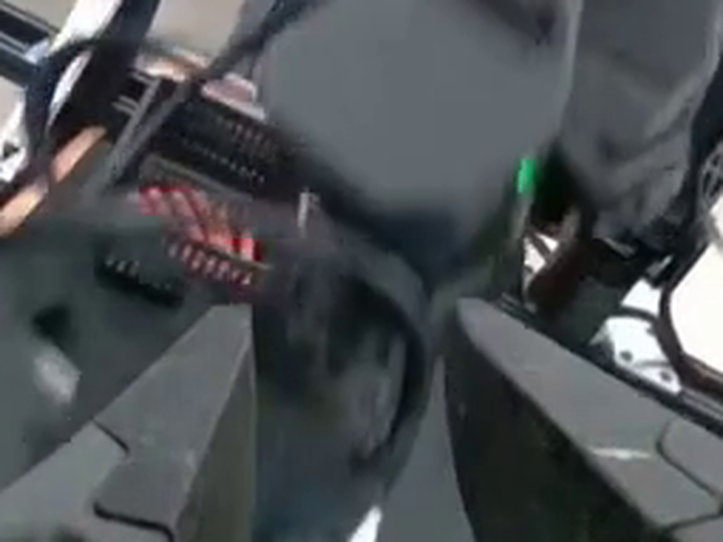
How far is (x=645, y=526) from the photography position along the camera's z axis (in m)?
0.065

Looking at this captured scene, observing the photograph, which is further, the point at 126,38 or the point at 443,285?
the point at 126,38

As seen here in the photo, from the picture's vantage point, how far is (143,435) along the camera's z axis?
0.244ft

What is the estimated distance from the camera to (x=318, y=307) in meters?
0.248

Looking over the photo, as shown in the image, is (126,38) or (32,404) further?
(126,38)

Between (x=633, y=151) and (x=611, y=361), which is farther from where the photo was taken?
(x=611, y=361)

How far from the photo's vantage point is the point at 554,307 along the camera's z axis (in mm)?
639

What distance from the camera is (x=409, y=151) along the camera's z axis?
189mm

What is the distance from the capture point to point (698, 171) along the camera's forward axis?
55.3cm

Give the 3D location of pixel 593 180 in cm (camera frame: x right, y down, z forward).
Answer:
(6.7, -2.7, 27.7)

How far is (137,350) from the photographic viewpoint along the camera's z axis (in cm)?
45.3

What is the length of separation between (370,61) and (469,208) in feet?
0.126

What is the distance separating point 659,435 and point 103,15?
1.694 ft

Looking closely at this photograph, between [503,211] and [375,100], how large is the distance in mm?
35

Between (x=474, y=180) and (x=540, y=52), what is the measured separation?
3.6 centimetres

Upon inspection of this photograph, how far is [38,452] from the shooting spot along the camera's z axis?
376 mm

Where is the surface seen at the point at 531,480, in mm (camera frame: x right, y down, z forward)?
(14, 18, 83)

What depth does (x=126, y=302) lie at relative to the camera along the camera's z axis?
1.555ft

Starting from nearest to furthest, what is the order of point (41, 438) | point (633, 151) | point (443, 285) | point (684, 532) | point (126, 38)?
point (684, 532)
point (443, 285)
point (633, 151)
point (41, 438)
point (126, 38)

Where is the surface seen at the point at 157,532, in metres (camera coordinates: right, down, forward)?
(-0.014, 0.017, 0.062)

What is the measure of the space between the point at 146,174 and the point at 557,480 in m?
0.512

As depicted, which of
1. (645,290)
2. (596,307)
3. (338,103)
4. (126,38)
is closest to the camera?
(338,103)

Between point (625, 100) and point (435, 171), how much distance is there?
0.398ft
